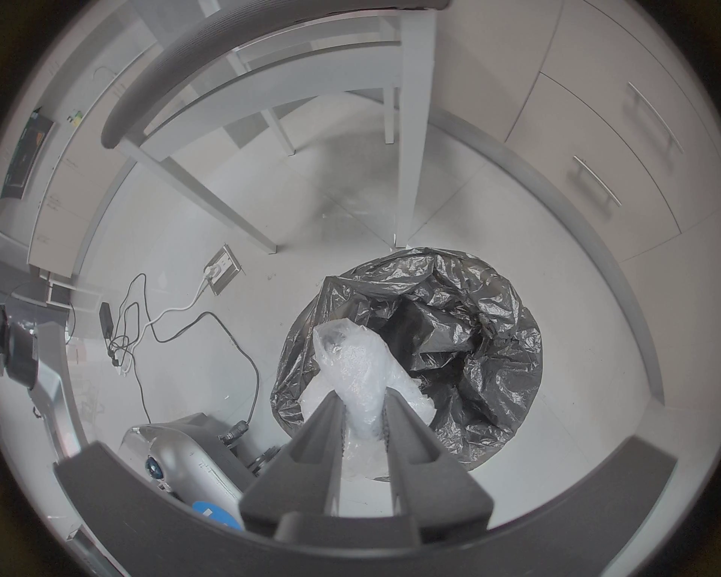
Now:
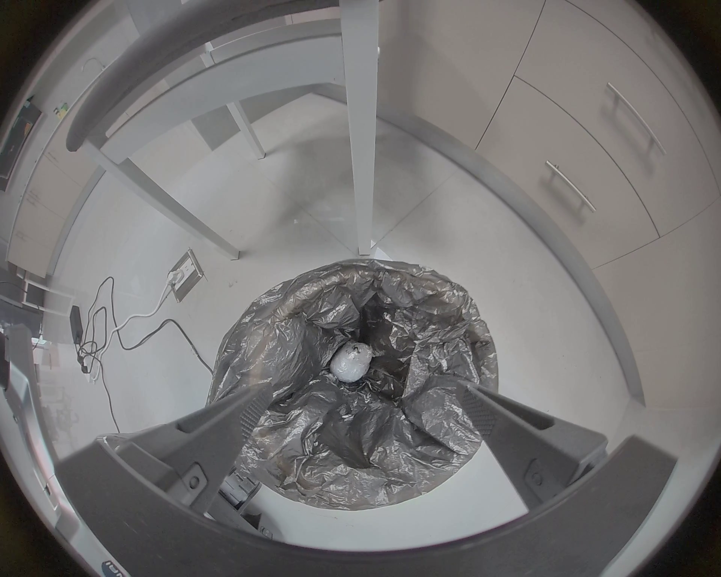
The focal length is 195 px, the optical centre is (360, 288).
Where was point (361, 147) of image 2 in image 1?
[411, 146]
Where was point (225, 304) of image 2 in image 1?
[264, 296]
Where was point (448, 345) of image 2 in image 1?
[499, 332]
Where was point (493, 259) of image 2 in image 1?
[524, 251]
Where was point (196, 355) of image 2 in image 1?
[236, 346]
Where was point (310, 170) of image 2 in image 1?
[342, 166]
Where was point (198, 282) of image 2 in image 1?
[235, 276]
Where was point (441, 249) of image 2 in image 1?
[474, 241]
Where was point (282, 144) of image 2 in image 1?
[312, 141]
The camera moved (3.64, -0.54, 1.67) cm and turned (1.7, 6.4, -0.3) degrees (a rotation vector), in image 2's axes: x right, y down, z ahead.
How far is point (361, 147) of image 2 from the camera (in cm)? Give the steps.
Same point in image 1: (411, 146)
Lens distortion: too large to triangulate
Estimated depth ≈ 17.8 cm
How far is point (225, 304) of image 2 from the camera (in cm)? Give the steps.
Same point in image 1: (264, 296)
Lens distortion: too large to triangulate
Estimated depth ≈ 41.8 cm
